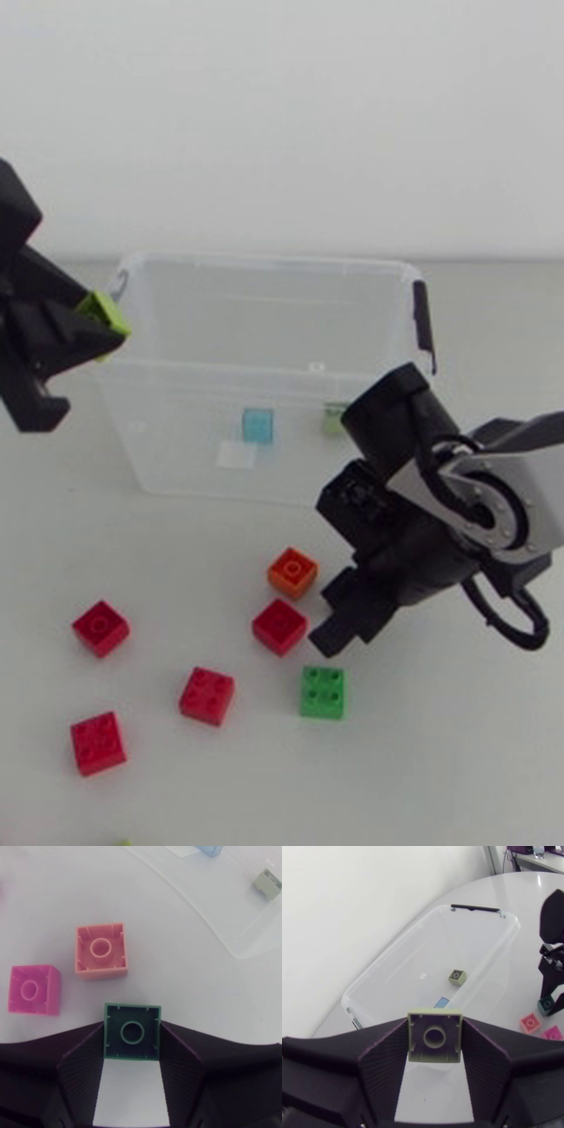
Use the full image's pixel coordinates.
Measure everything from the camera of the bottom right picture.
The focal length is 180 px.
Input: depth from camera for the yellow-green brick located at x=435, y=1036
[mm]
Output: approx. 98 mm
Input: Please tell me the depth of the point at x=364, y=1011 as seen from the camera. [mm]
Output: approx. 308 mm
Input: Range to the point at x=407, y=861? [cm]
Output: approx. 64.1 cm
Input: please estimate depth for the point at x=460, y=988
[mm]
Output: approx. 199 mm
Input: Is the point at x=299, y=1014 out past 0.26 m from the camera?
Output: yes
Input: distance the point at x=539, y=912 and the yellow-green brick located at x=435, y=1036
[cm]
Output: approx. 59.1 cm
